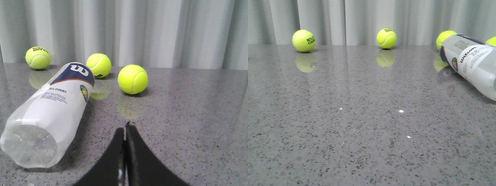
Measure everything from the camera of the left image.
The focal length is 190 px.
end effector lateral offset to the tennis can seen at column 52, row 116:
left 3.1 inches
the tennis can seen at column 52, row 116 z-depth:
8.1 inches
